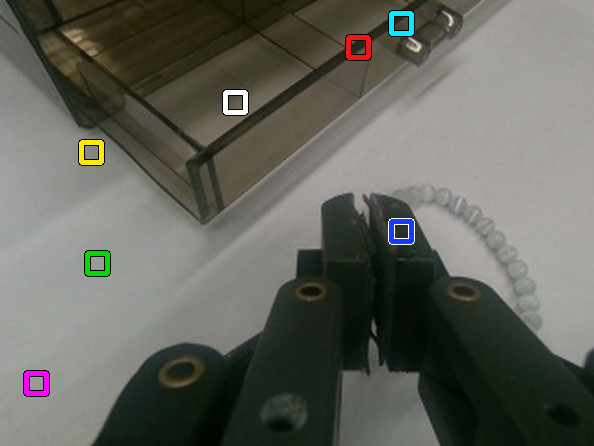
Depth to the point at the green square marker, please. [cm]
12.4 cm

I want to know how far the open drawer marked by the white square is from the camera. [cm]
15.8 cm

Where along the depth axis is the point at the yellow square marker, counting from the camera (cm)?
14.5 cm

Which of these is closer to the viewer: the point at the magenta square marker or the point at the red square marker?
The point at the magenta square marker

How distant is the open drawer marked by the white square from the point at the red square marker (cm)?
5.3 cm

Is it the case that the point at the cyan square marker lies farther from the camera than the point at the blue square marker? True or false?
True

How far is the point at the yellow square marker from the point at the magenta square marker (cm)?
7.6 cm

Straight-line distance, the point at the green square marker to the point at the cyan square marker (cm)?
13.0 cm

